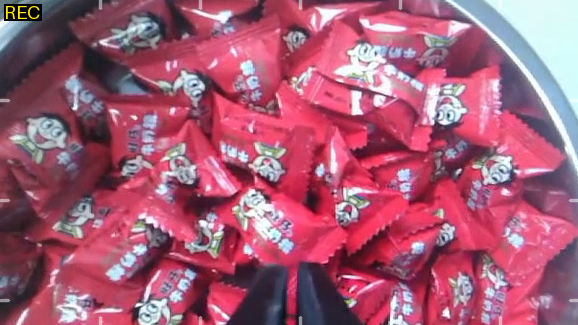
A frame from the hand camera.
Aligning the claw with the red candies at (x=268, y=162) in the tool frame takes 8 millimeters to the left and 20 millimeters up.
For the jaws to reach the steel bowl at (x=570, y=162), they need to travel 95 millimeters to the right, 17 millimeters up and 52 millimeters forward.
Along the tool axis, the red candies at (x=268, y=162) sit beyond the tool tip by 45 millimeters.
